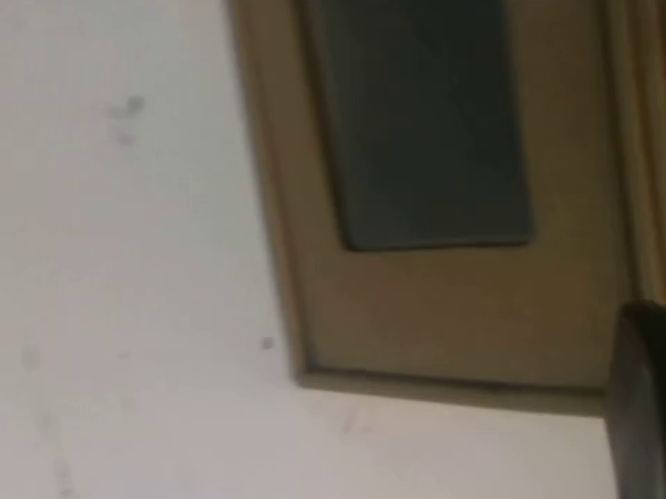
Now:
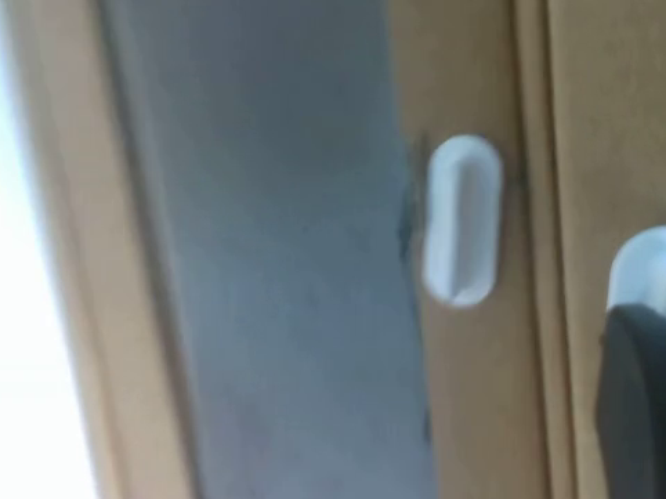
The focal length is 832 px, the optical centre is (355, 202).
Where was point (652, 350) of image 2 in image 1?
on the gripper
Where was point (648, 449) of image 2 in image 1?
on the gripper
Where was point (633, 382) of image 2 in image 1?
on the gripper
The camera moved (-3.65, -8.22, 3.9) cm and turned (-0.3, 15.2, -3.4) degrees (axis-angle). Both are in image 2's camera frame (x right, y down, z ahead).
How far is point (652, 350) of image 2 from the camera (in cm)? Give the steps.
Same point in image 1: it moves with the camera, so can't triangulate
Depth: about 9.9 cm
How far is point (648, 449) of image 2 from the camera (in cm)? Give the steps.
Same point in image 1: it moves with the camera, so can't triangulate
Depth: about 8.5 cm
